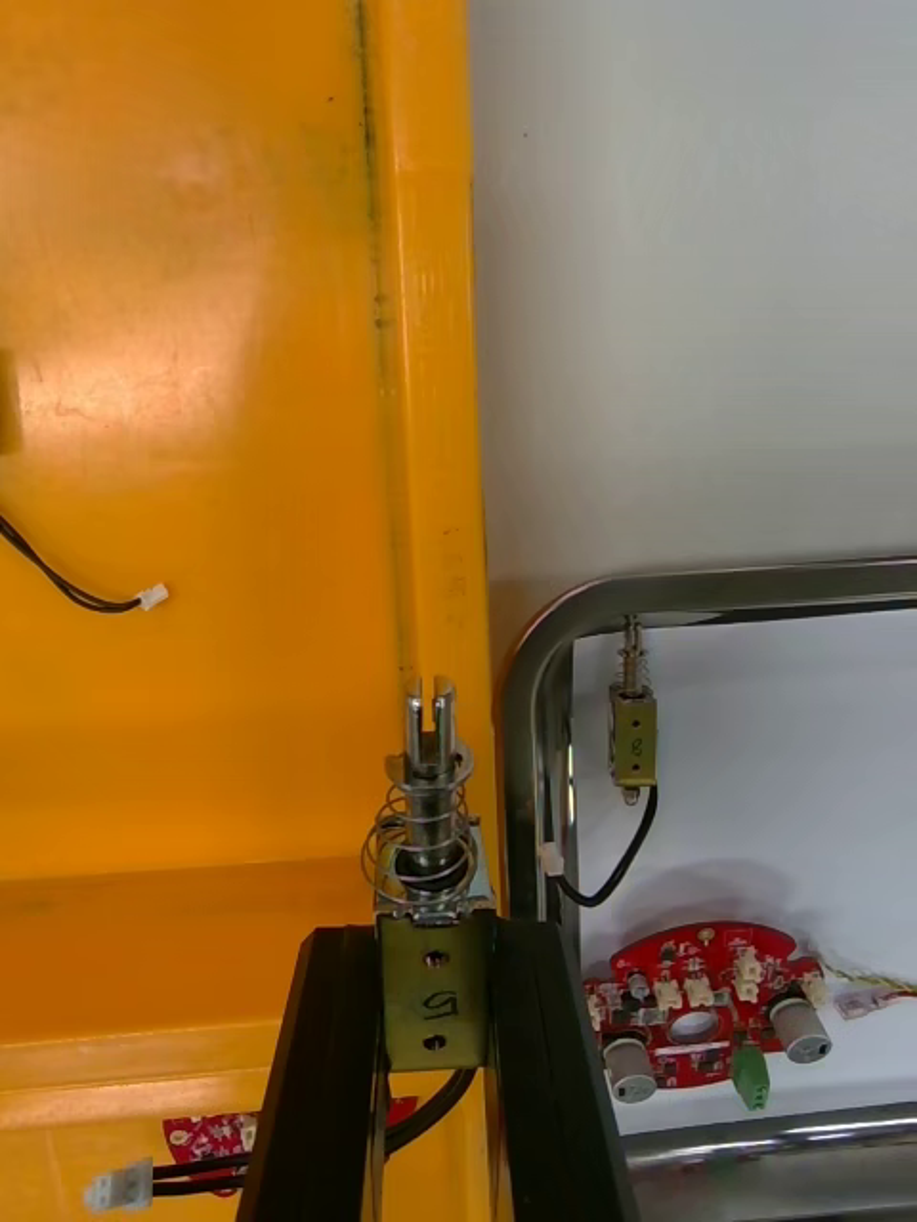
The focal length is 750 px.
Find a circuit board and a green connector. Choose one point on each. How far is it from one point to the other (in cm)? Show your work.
Circuit board: at (688, 1003), depth: about 26.7 cm
Green connector: at (749, 1072), depth: about 27.7 cm
Offset in the image plane: about 4.2 cm
Depth offset = 27.7 - 26.7 = 1.0 cm
Straight-line distance = sqrt(offset in the image plane^2 + depth offset^2) = sqrt(4.2^2 + 1.0^2) = 4.3 cm
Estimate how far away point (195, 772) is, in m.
0.247
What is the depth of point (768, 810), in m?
0.262
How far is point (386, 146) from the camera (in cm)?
15.4
